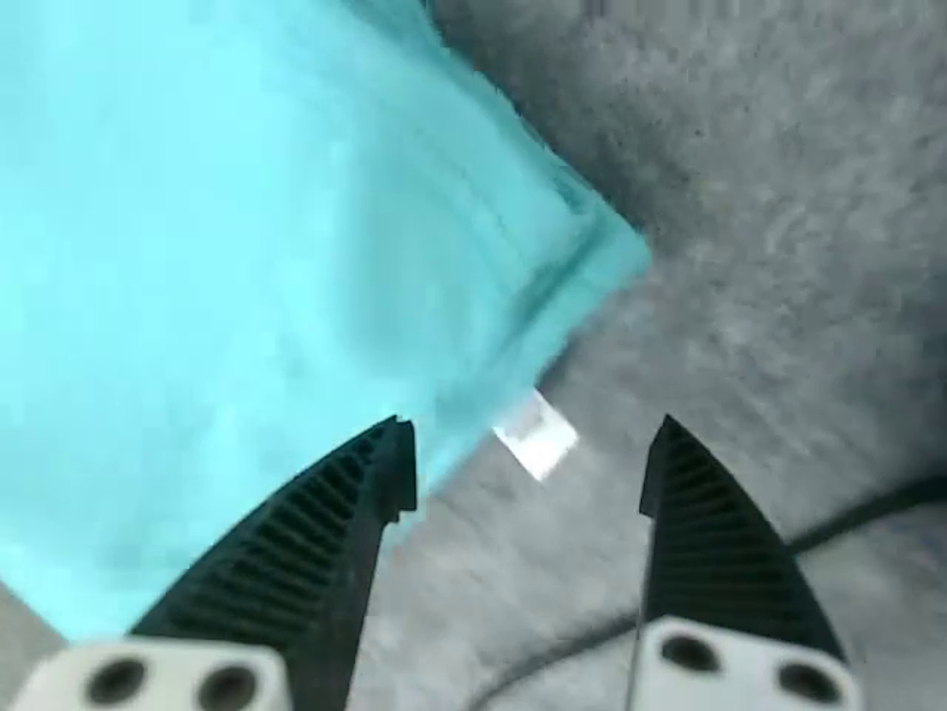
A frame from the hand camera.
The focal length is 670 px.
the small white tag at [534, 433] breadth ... 15 mm
